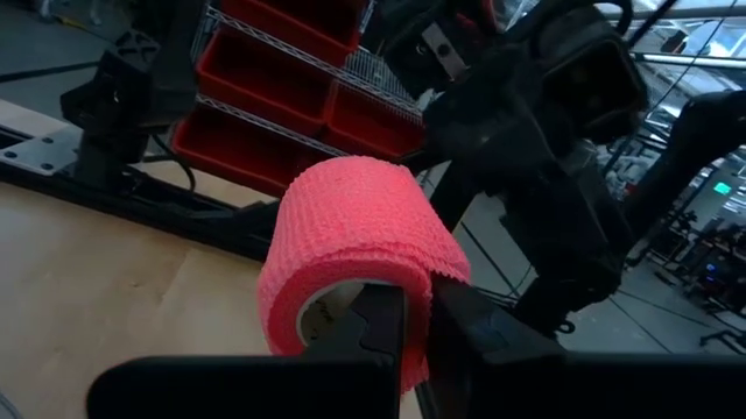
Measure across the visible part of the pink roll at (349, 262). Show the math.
Real size ≈ 4.2 cm
Edges: (273, 241), (430, 286)
Size in pixels = √((430 − 273)² + (286 − 241)²) = 163 px
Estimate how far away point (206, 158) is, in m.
1.61
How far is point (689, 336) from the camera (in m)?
3.66
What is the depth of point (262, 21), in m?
1.47
